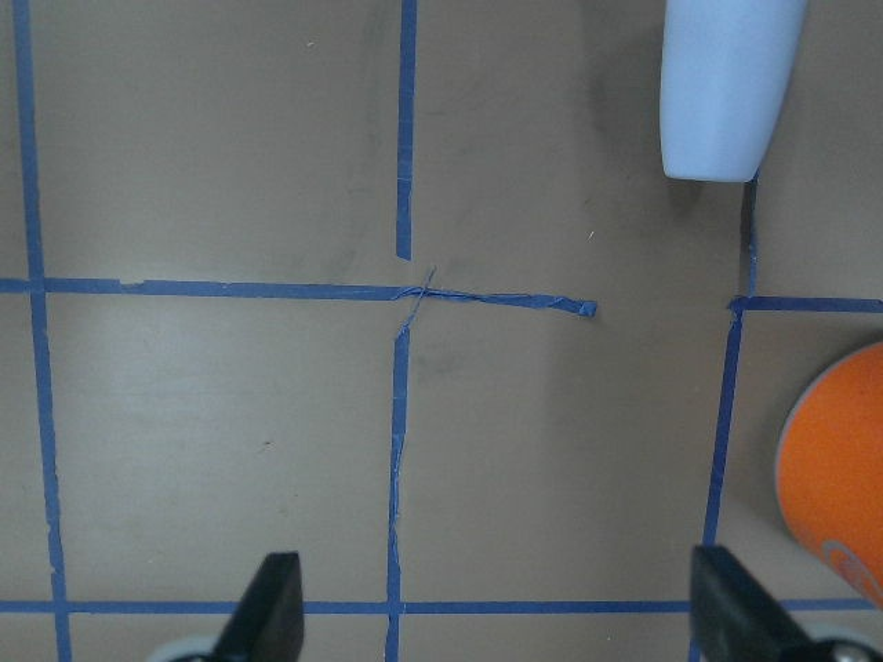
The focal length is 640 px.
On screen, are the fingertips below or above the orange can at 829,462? The fingertips appear below the orange can at 829,462 in the image.
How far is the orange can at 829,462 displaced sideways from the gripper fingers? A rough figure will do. Approximately 23 cm right.
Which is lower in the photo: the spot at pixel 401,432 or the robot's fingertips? In the photo, the robot's fingertips appear lower than the spot at pixel 401,432.
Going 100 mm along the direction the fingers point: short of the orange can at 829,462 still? Yes.
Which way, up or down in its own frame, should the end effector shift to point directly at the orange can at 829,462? Go down.
